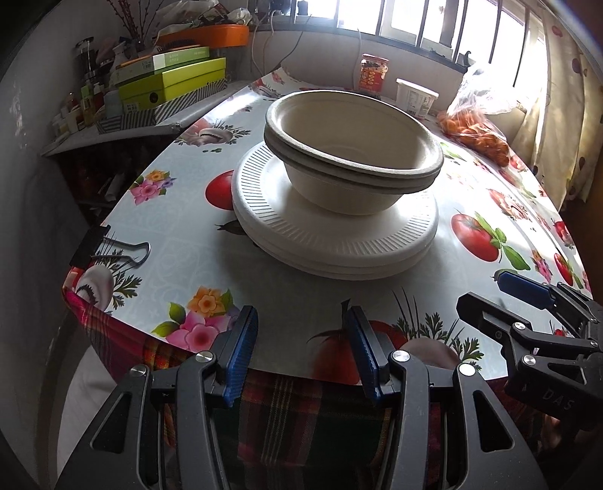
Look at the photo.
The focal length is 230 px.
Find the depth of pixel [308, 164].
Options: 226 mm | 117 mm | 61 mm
117 mm

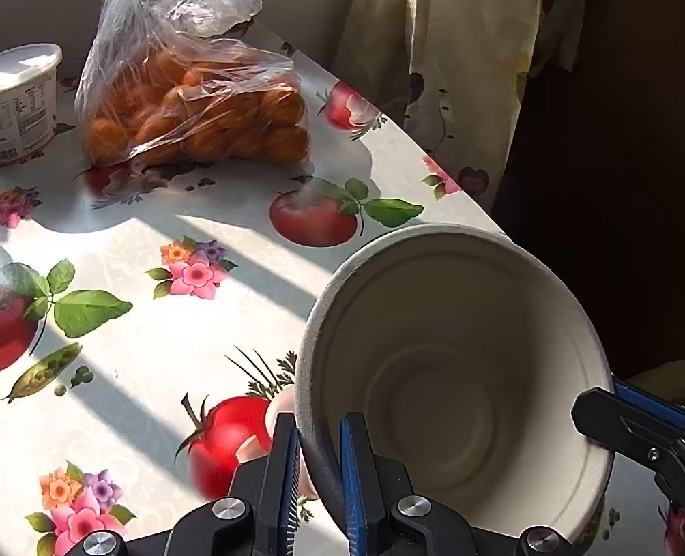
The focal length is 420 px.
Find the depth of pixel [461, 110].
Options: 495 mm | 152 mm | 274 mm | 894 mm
495 mm

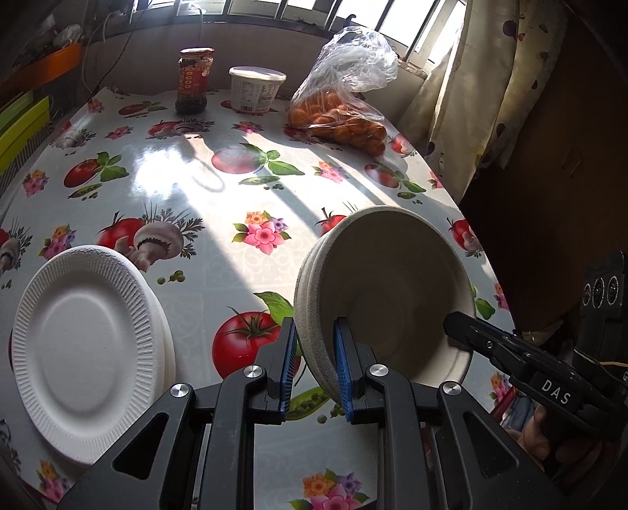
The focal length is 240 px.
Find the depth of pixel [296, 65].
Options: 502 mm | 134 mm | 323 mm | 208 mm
502 mm

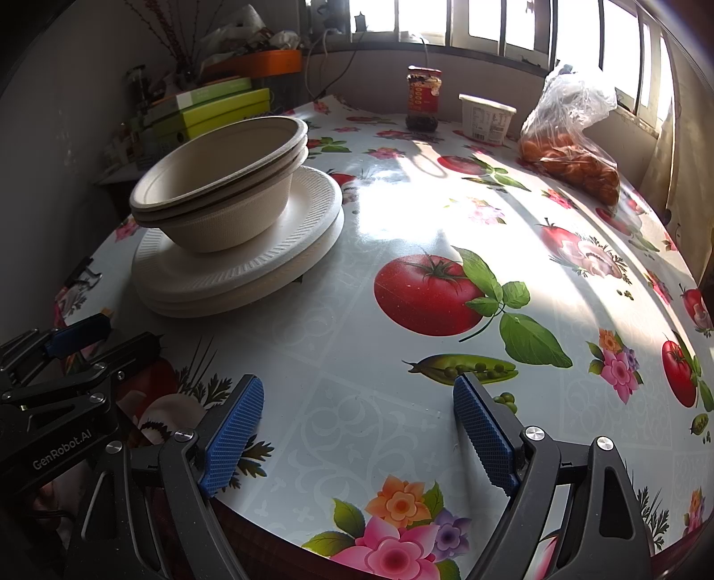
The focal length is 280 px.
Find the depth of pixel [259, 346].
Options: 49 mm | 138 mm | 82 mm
138 mm

